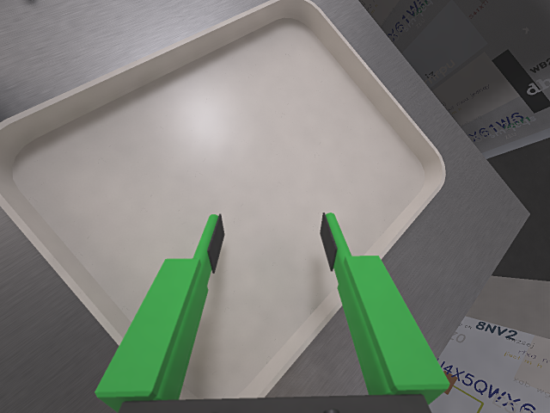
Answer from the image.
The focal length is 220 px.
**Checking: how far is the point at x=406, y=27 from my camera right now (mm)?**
about 469 mm

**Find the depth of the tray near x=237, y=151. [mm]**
about 197 mm

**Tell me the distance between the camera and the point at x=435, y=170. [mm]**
about 231 mm

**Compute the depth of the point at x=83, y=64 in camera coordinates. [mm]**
about 183 mm

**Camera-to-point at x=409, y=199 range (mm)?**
about 232 mm

